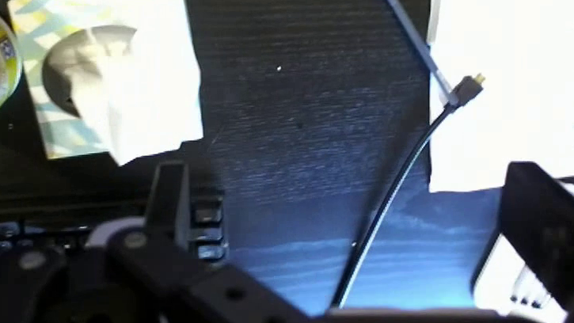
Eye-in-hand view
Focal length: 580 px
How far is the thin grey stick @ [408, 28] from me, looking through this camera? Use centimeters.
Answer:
53.8
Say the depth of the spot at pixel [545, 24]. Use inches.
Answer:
22.1
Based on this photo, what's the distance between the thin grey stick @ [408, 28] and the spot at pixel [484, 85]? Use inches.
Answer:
4.0
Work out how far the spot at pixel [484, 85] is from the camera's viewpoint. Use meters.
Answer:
0.577
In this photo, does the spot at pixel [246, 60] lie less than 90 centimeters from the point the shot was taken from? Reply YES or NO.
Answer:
YES.
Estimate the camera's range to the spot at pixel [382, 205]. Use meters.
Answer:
0.617
